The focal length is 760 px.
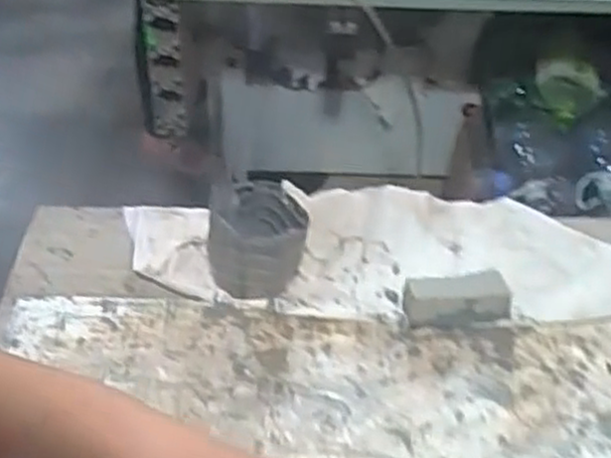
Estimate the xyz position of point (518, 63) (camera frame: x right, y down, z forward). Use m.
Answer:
(0.395, -0.310, 1.453)

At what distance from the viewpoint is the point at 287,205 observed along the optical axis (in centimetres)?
55.6

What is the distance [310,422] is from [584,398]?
0.182m

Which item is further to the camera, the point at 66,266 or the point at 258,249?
the point at 66,266

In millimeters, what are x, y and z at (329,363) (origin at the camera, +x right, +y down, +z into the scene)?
(16, 92, 522)

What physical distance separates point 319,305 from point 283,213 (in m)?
0.073

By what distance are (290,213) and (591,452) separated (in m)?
0.253

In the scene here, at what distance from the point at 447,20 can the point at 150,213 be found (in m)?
0.953

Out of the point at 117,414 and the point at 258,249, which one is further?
the point at 258,249

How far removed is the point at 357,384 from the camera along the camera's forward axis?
50.8 centimetres

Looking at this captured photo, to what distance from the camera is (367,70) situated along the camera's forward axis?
1.564 metres

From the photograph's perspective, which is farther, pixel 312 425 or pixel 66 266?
pixel 66 266

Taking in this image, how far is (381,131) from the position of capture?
1658mm

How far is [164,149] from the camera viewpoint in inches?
97.66

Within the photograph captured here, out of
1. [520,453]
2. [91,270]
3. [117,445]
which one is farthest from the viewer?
[91,270]

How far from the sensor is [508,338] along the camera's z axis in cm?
54.6

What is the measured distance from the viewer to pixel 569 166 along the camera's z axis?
1400mm

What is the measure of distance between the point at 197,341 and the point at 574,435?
0.254 m

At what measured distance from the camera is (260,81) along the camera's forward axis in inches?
62.78

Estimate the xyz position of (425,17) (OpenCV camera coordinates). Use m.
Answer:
(0.222, -0.395, 1.438)

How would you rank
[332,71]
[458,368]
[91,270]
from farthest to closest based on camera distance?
1. [332,71]
2. [91,270]
3. [458,368]

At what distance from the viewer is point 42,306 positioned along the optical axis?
547 mm

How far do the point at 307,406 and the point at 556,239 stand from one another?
252mm
